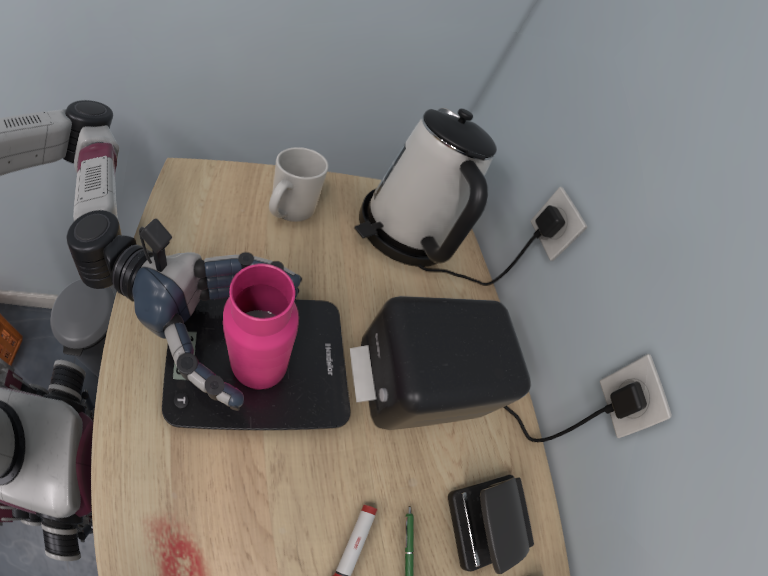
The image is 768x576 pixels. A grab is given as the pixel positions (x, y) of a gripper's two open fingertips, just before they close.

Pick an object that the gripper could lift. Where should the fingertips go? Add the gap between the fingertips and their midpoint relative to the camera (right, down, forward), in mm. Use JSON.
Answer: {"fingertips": [[269, 179], [327, 187]], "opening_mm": 90, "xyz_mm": [-130, -159, 490]}

